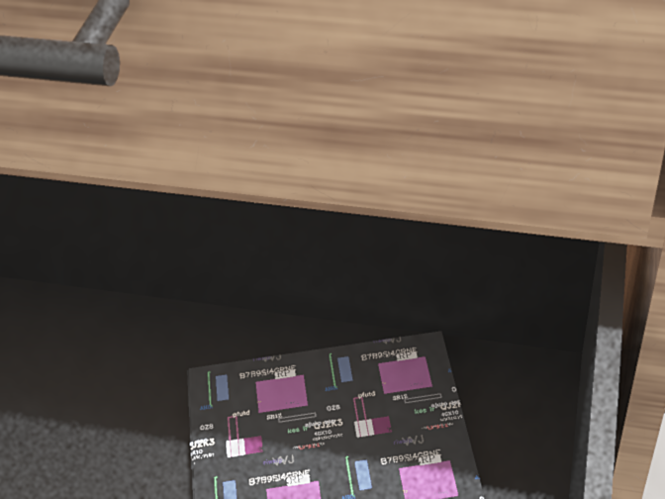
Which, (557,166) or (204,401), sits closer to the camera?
(557,166)

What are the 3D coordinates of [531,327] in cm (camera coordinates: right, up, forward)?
(9.2, -3.6, 50.3)

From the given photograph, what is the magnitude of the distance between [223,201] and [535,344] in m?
0.160

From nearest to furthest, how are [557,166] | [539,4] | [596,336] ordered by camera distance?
[539,4] < [557,166] < [596,336]

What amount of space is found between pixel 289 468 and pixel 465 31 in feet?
0.771

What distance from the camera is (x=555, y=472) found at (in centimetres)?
46.5

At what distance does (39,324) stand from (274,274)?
12.3 centimetres

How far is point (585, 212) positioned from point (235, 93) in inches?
4.42

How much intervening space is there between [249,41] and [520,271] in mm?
207

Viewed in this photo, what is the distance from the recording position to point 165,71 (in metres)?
0.329

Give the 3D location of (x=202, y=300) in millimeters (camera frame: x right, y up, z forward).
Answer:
(-64, -25, 544)

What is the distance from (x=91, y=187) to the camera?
0.501 meters

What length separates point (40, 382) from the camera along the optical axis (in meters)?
0.519

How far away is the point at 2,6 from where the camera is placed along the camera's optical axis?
12.81 inches

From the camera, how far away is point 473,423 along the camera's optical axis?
0.486 m

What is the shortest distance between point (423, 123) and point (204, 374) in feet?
0.728

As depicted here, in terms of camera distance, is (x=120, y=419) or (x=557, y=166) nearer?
(x=557, y=166)

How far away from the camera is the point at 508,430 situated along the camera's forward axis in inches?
18.96

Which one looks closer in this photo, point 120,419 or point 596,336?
point 596,336

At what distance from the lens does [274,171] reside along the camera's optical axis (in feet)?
1.148

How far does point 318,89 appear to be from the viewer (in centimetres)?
32.1

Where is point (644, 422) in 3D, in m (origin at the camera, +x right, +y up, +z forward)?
(0.121, -0.067, 0.420)

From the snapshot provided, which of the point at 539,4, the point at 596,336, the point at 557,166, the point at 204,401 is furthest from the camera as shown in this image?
the point at 204,401
